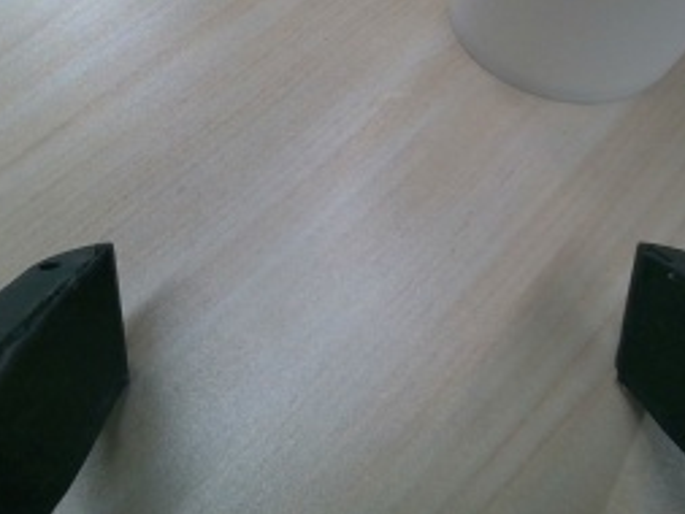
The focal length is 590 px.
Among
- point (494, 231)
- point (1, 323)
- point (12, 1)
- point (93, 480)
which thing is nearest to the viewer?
point (1, 323)

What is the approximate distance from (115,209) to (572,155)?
0.095 metres

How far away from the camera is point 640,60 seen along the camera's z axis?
0.398ft

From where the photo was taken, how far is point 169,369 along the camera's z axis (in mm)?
102

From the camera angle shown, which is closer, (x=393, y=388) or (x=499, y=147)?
(x=393, y=388)

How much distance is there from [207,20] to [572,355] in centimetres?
11.1

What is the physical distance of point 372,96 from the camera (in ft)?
0.431

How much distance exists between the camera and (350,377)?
0.334 ft

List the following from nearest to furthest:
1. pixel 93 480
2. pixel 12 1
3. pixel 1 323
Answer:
1. pixel 1 323
2. pixel 93 480
3. pixel 12 1

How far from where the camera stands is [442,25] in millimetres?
143

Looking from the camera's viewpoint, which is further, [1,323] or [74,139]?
[74,139]

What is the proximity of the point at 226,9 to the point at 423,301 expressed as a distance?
89 millimetres

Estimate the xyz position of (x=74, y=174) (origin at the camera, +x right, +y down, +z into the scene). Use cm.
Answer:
(-5.6, -1.7, 12.0)

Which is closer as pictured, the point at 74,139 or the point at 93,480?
the point at 93,480

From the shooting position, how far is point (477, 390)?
0.101 meters

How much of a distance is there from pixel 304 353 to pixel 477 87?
7.3cm

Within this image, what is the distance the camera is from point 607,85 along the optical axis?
0.129 m

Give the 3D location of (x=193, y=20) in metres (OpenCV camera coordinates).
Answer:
(-0.037, -0.058, 0.141)

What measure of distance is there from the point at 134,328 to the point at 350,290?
4.0cm

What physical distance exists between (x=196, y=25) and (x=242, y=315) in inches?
3.04

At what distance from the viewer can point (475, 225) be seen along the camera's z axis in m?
0.116

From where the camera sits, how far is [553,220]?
11.7 centimetres

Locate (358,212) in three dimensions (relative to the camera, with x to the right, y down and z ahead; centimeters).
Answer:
(0.3, -0.9, 11.7)
